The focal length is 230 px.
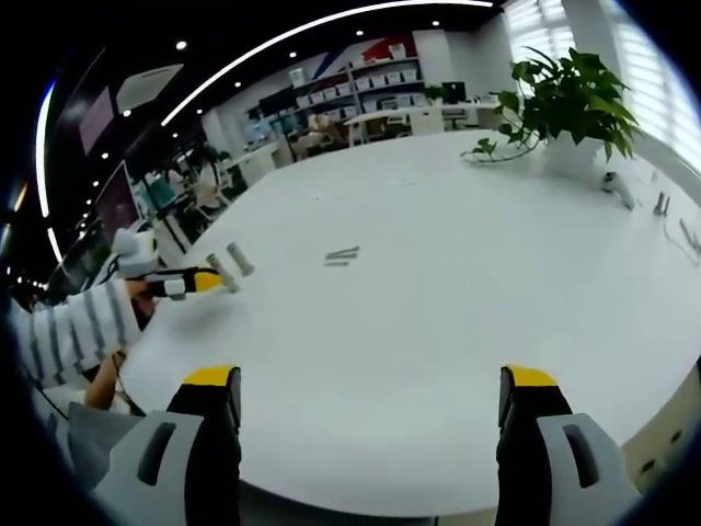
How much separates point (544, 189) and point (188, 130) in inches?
268.22

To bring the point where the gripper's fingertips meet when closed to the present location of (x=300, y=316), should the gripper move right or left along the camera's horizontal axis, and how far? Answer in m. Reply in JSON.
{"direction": "left", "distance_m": 0.082}

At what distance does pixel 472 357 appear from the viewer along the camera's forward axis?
0.19 m

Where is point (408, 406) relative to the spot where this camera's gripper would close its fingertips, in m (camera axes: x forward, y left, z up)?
(0.048, -0.036, -0.057)

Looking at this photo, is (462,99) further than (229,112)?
No

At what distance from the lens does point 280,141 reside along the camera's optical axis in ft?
11.32

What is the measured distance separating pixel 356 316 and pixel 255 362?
0.450ft

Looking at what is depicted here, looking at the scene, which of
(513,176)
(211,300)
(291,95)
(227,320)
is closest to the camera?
(227,320)

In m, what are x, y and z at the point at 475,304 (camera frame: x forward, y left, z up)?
(0.232, -0.125, -0.039)

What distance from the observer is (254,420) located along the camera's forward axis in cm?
18.7

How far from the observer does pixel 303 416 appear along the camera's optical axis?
0.605 ft

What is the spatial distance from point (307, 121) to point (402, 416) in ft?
18.81

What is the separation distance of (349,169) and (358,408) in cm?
69.7

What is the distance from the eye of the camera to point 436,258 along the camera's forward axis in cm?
30.2

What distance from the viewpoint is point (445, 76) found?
132.55 inches

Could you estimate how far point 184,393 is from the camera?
0.06m

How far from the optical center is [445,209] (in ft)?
1.27

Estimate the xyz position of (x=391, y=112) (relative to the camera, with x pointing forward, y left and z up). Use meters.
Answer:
(2.601, -0.396, 2.090)

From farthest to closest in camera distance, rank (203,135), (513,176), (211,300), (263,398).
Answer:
(203,135)
(513,176)
(211,300)
(263,398)

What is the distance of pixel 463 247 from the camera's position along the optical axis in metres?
0.30

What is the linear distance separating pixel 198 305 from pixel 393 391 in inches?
15.50

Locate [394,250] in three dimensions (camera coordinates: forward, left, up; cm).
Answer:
(33.8, -4.8, 2.6)

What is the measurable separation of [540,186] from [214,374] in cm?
59.3

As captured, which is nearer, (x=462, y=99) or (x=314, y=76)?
(x=462, y=99)

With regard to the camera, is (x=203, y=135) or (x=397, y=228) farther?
(x=203, y=135)

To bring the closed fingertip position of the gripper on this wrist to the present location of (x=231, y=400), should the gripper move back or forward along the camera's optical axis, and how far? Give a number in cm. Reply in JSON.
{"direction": "back", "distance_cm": 5.5}

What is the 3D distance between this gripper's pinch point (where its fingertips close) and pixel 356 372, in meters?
0.10
